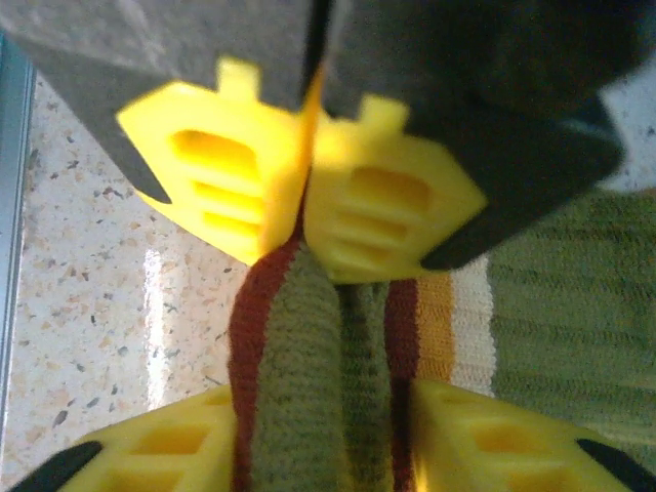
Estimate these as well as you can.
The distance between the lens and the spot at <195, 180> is 2 inches.
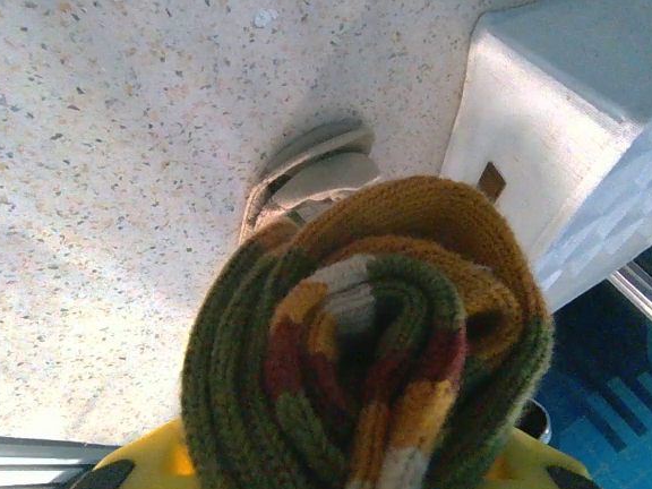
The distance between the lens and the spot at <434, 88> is 11 inches.
